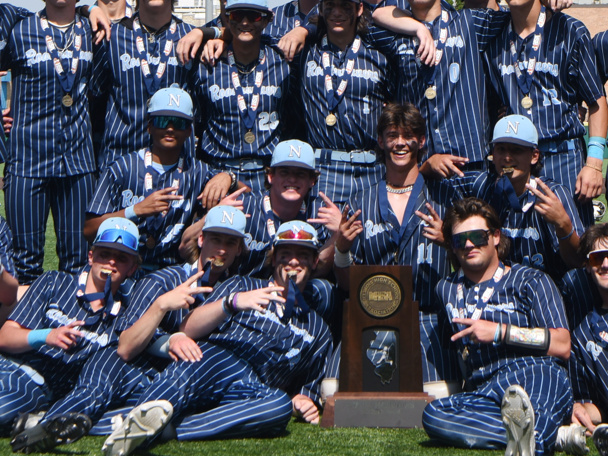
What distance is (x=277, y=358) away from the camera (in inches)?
241

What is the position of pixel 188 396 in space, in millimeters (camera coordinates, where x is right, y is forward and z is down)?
(-522, 5775, 766)

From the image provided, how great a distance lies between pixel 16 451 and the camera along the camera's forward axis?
549 centimetres

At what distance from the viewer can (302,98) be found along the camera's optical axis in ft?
22.5

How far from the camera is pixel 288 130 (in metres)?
7.04

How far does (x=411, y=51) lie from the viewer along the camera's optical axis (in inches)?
266

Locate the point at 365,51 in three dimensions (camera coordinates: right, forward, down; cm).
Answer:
(34, 677, -96)

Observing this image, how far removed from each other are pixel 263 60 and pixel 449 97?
3.39 feet

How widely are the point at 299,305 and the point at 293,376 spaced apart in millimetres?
364

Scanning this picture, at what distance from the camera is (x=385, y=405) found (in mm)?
5918

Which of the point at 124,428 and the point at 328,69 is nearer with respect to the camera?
the point at 124,428

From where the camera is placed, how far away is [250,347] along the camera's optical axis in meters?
6.06

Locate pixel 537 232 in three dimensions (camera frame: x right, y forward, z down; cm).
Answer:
(119, 639, 2)

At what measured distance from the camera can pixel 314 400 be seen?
6.27m

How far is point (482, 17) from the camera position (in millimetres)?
6961

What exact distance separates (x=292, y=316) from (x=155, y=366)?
2.28 feet

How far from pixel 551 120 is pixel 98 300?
2.58 m

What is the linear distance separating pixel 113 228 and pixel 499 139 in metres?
1.93

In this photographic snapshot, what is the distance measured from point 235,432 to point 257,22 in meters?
2.25

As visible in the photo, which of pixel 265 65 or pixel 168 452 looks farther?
pixel 265 65
